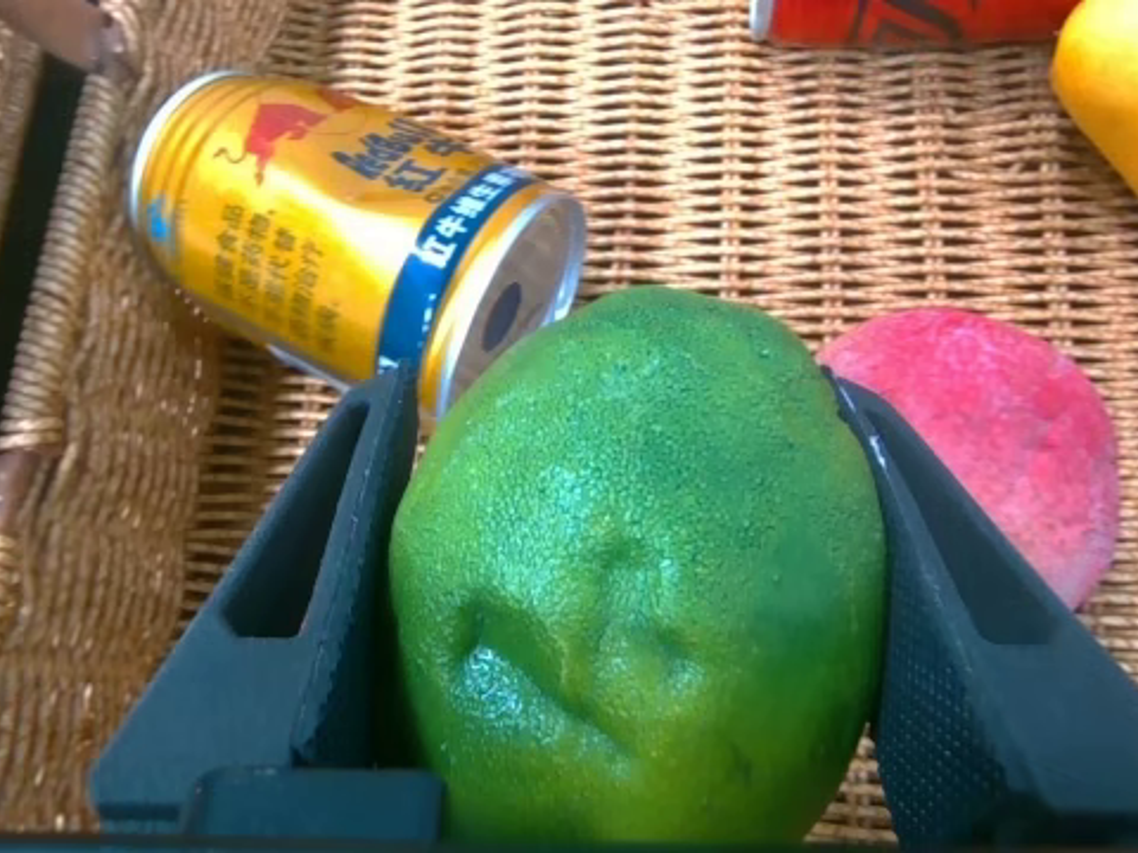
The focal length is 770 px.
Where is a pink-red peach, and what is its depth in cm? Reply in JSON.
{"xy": [982, 439], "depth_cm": 12.7}
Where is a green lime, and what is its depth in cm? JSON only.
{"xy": [638, 569], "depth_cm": 8.1}
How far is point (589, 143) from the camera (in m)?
0.233
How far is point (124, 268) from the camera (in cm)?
18.2
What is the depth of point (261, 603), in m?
0.092
